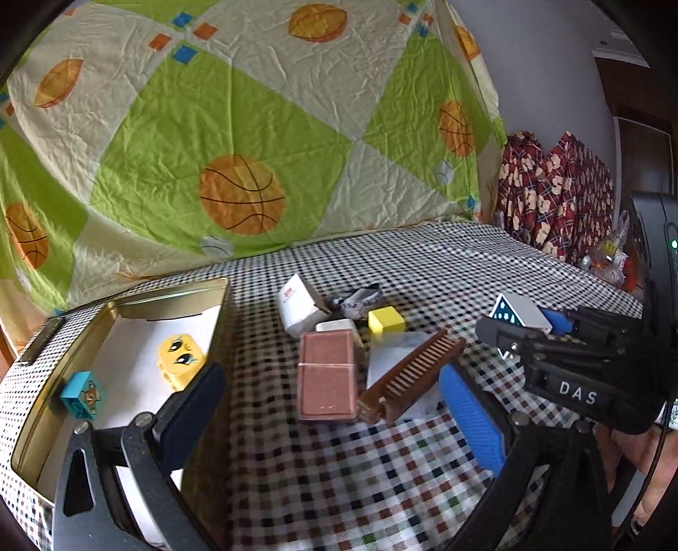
The camera sees the spot at pixel (208,392) at a depth of 9 cm.
As the crow flies, the spot at pixel (350,261) to the spot at pixel (439,179) is 35 cm.
The distance from the camera to the spot at pixel (537,323) is 13 cm.
The spot at pixel (350,261) is at a depth of 44 cm.
